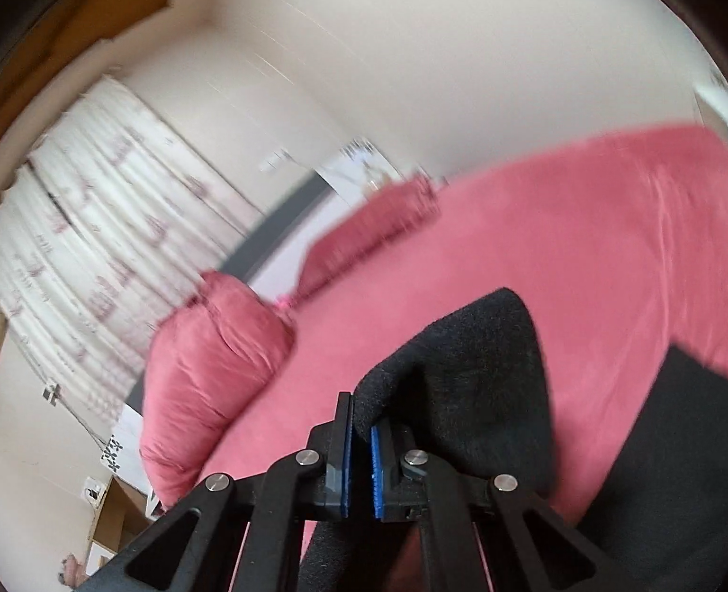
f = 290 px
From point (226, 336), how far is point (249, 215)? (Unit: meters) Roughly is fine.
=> 1.0 metres.
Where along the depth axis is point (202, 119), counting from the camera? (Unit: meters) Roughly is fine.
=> 1.5 metres.
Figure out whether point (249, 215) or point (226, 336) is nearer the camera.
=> Point (226, 336).
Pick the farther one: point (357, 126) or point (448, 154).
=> Point (357, 126).
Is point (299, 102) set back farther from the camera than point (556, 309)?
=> Yes.
